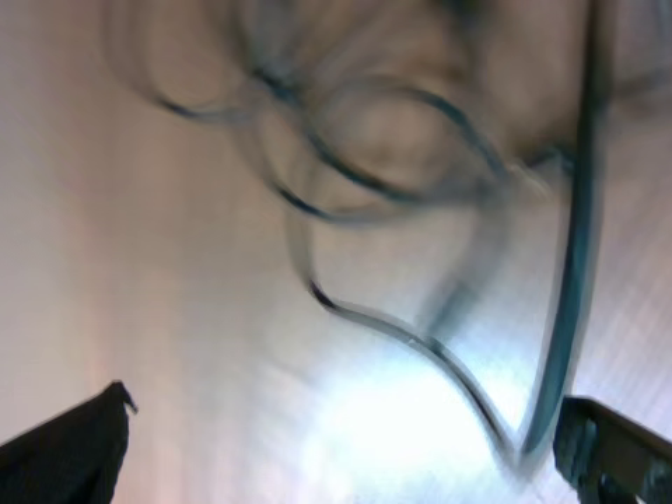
Operator: Let me know the depth of point (230, 480). (Unit: cm)
Robot: Close to 46.0 cm.
Operator: Let me know the depth of point (651, 213). (Unit: cm)
Robot: Close to 19.4 cm.
Operator: Let me know the depth of point (601, 118). (Unit: cm)
Robot: Close to 19.3 cm.
Operator: Let me know the depth of point (10, 119). (Unit: cm)
Robot: Close to 42.3 cm.
Operator: Let me know the depth of point (241, 102). (Unit: cm)
Robot: Close to 30.0 cm.
Operator: Let me know the depth of point (122, 434). (Unit: cm)
Robot: Close to 9.6 cm.
Operator: From the camera, how far is point (543, 468) in cm?
Robot: Looks like 26.1 cm.
